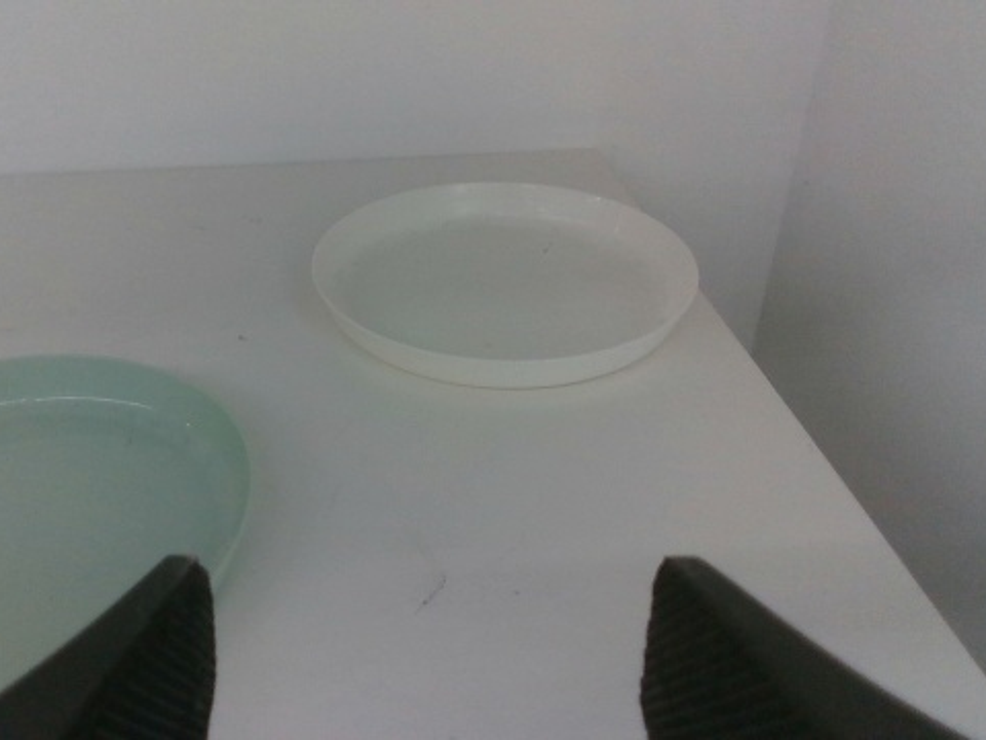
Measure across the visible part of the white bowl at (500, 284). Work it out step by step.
Physical size: about 18.6 cm
Opposite edges: (317, 285), (697, 285)
Apparent size = 697 - 317 = 380 px
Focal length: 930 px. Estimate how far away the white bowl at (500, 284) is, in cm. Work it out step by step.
Depth = focal length * physical size / apparent size = 930 * 18.6 / 380 = 45.5 cm
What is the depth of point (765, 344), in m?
0.70
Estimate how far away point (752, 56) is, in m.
0.61
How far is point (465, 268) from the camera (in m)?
0.50
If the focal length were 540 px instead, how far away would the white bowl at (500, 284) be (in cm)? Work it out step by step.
Depth = focal length * physical size / apparent size = 540 * 18.6 / 380 = 26.4 cm
